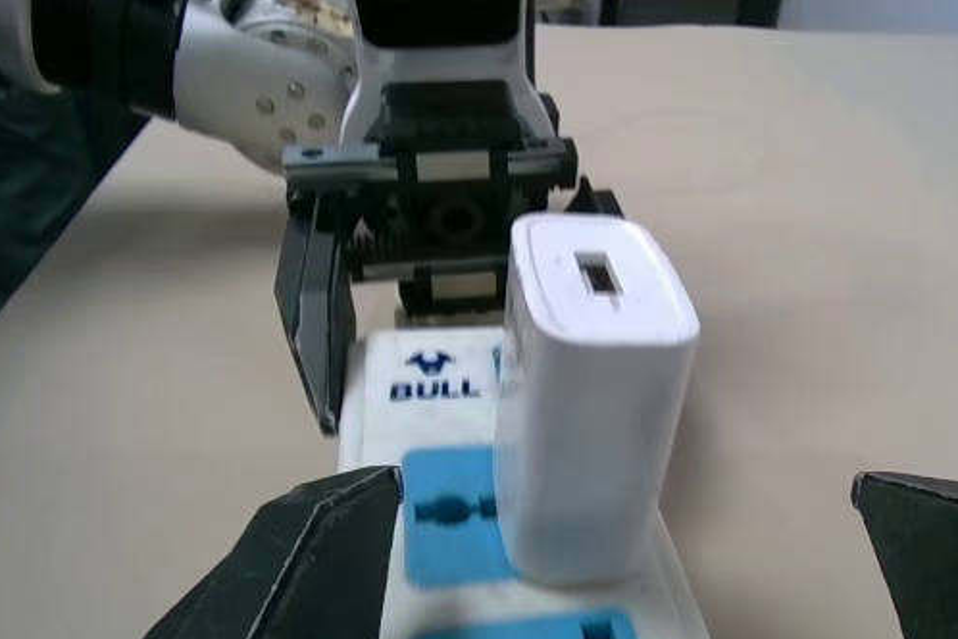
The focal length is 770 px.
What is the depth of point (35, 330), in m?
0.251
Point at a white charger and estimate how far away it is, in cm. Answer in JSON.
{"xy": [603, 322], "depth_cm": 10.1}
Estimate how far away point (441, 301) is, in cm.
21.3
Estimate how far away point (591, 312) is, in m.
0.103
